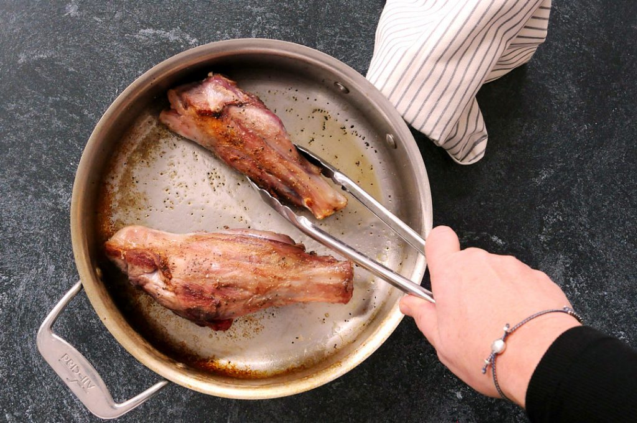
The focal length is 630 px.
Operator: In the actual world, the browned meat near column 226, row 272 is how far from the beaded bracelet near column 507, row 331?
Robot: about 24.5 cm
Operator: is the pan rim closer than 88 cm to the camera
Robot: yes
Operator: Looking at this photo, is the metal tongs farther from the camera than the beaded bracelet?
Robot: yes
